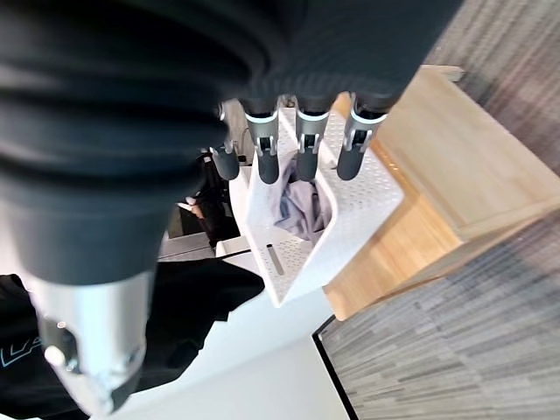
what depth is the spot at (455,208) at
(in centimeters) Format: JSON
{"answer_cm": 37.5}
Give me the depth of the spot at (550,218). (in centimeters) Format: JSON
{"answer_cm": 58.4}
Please report the distance between the lens and the spot at (476,234). (in centimeters) Format: JSON
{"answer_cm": 35.5}
How far off is the spot at (508,361) from whoever took this picture, in centimeters? Format: JSON
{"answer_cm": 71.5}
how far away is the spot at (260,223) from the camera in this shot
(in centimeters) Format: JSON
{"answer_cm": 69.6}
Verify: the spot at (419,114) has smaller depth from the camera than the spot at (275,178). Format: JSON
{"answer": false}
How far is it from the spot at (260,223) over to the spot at (419,114), in centimeters? Format: JSON
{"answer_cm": 40.4}
Between the spot at (550,218) and the spot at (476,234), what's the distance, in centimeters? Format: JSON
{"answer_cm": 40.8}
